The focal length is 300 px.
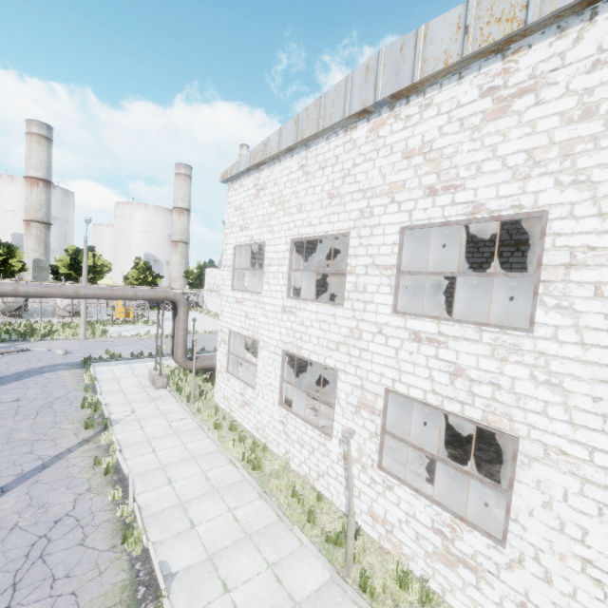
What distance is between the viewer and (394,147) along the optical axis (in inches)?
296

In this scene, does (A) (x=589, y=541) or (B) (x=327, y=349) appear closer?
(A) (x=589, y=541)

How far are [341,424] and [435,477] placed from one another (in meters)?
4.07

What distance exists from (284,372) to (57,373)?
15271 mm

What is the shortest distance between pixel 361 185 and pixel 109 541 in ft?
35.4

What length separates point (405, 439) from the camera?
7.24 metres

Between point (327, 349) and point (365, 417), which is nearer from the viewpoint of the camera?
point (365, 417)

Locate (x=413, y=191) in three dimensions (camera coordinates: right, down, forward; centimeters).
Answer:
(256, -263, 709)

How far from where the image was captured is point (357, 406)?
827cm

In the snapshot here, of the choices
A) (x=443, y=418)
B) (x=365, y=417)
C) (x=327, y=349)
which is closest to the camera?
(x=365, y=417)

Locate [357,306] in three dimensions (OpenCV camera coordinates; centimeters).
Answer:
(147, 7, 834)

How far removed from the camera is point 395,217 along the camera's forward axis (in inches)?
294

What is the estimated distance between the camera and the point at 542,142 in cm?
521

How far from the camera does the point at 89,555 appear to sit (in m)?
6.73

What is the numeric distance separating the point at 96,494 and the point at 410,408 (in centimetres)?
1336

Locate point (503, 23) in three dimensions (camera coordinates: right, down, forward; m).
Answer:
(3.57, -5.03, 5.45)

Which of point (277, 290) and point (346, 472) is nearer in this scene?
point (346, 472)

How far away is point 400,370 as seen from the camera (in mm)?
7273

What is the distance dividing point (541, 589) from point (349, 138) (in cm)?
1055

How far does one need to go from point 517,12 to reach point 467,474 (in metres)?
8.52

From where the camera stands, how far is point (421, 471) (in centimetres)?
1016

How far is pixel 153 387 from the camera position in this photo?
16.9 m

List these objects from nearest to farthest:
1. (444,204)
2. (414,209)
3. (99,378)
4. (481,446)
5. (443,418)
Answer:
1. (444,204)
2. (414,209)
3. (481,446)
4. (443,418)
5. (99,378)
